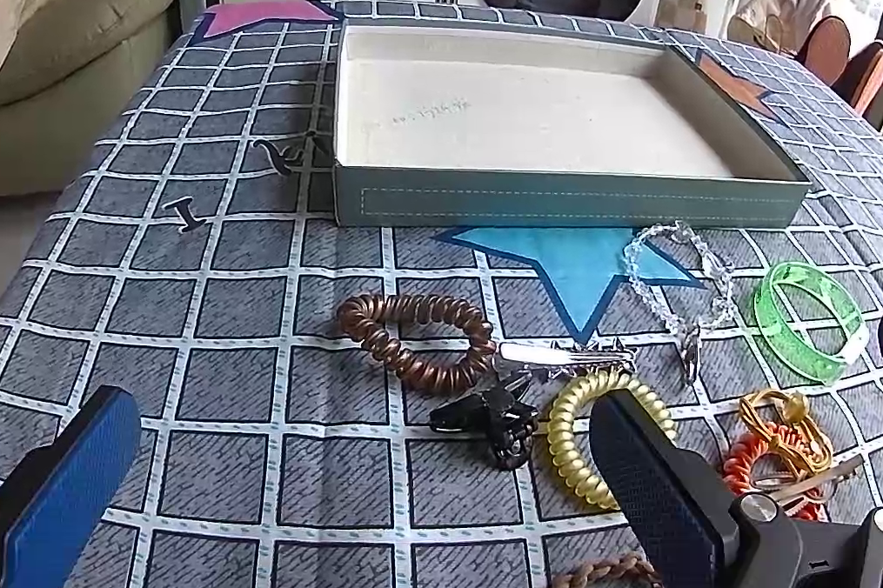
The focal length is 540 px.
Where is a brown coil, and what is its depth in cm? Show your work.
Location: (363, 315)
Endpoints: (361, 345), (493, 345)
Apparent size = 493 - 361 = 132 px
Physical size ≈ 4.9 cm
Distance = focal length × physical size / apparent size = 540 × 4.9 / 132 = 20.0 cm
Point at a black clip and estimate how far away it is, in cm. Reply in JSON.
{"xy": [488, 412], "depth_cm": 16.8}
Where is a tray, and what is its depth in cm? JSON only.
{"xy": [459, 122], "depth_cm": 33.1}
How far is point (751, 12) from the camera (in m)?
0.881
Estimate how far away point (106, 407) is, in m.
0.094
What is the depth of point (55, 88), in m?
0.853
